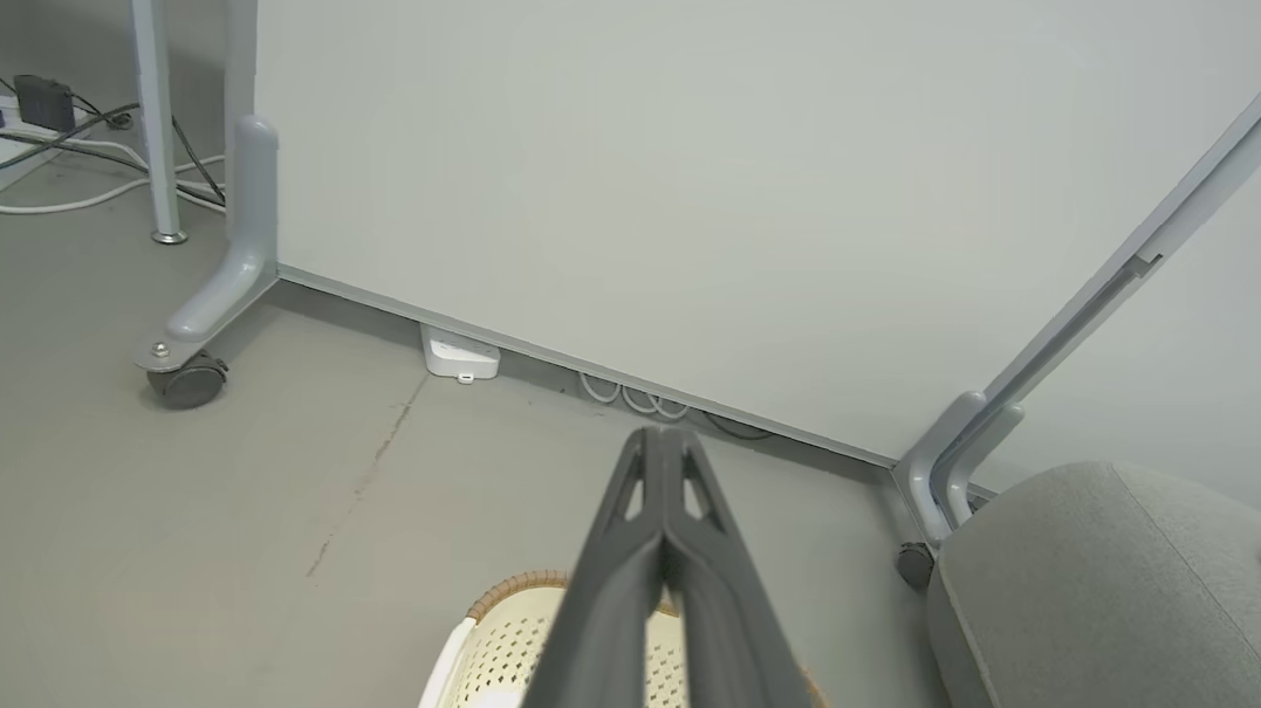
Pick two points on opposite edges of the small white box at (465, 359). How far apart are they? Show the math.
Actual size ≈ 9.6 cm
Edge pixels: (424, 347), (496, 369)
Apparent size = sqrt((496 - 424)^2 + (369 - 347)^2) = 75 px
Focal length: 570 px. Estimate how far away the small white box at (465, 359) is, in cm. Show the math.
Distance from the camera = focal length * actual size / apparent size = 570 * 9.6 / 75 = 73.0 cm
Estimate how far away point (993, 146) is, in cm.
61.1
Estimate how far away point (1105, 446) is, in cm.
91.4
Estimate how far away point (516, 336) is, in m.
0.749
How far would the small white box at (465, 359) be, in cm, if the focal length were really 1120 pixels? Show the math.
Distance from the camera = focal length * actual size / apparent size = 1120 * 9.6 / 75 = 143.4 cm
